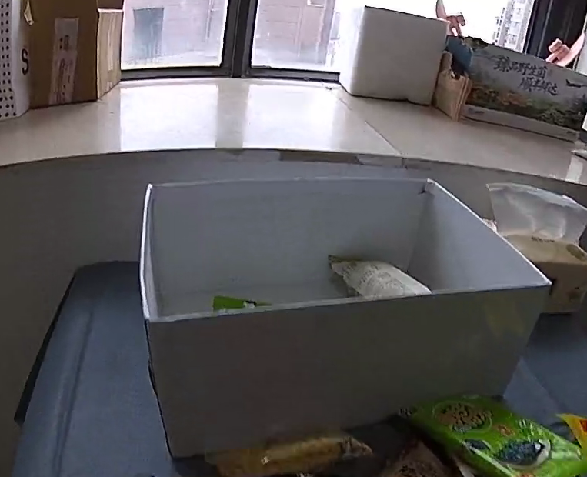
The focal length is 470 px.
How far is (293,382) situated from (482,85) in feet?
2.370

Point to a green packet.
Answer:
(239, 303)

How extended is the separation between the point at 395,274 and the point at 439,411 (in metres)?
0.163

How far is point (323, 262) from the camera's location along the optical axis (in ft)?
1.634

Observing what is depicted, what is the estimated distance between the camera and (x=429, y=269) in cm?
48.8

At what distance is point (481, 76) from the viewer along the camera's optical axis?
0.792 meters

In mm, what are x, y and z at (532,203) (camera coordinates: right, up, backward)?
(259, 48, -475)

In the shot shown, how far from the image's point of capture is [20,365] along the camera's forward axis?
569mm

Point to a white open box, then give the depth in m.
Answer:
(345, 347), 0.290 m

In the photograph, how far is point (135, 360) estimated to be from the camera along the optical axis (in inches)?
15.19

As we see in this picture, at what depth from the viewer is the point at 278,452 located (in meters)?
0.243

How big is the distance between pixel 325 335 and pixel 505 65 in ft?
2.411

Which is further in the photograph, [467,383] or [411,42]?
[411,42]

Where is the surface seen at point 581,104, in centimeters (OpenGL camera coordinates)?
(57.8, 31.4, -83.3)

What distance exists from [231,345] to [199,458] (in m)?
0.101

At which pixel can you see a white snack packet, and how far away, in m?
(377,278), 0.437 m

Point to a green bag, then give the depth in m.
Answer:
[499, 447], 0.251 m

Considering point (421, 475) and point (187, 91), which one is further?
point (187, 91)

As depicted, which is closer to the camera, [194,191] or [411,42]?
[194,191]

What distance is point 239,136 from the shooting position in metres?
0.547

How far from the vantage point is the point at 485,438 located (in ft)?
0.865
